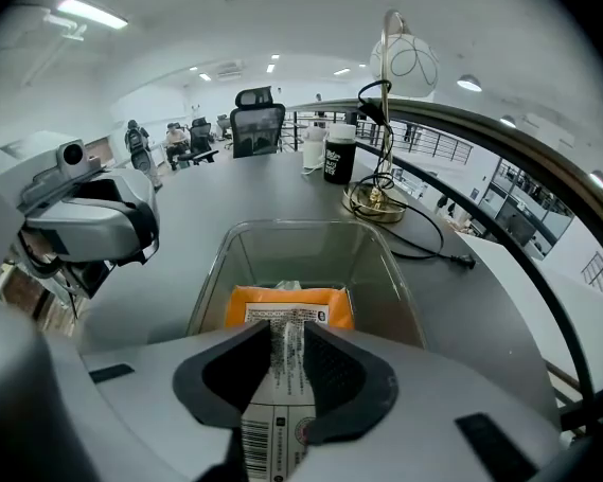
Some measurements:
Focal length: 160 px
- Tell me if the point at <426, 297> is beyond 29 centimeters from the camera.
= No.
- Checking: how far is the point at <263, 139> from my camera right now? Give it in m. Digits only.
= 1.130
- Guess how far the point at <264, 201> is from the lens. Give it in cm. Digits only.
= 36.7
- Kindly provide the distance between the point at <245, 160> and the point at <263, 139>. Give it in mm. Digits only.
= 669
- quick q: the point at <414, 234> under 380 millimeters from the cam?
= Yes.
